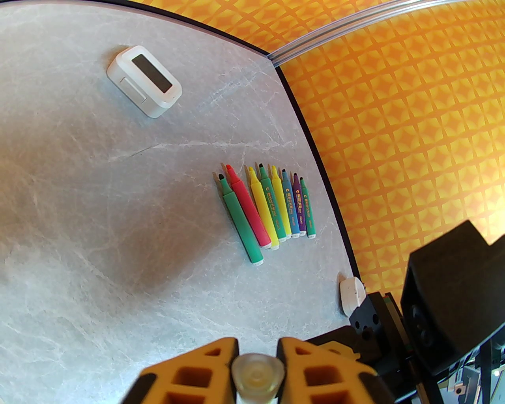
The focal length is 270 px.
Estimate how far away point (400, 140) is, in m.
0.591
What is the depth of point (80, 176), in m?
0.185
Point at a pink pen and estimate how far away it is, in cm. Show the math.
Pixel: (239, 188)
Endpoints: (227, 164), (268, 247)
Size in the image = √((268 − 227)² + (247 − 164)²) = 93 px
Actual size ≈ 12.2 cm
Distance from the camera = focal length × actual size / size in the image = 270 × 12.2 / 93 = 35.4 cm
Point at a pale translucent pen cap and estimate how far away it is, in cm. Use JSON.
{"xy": [257, 373], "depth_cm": 6.8}
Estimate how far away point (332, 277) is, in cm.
54.7
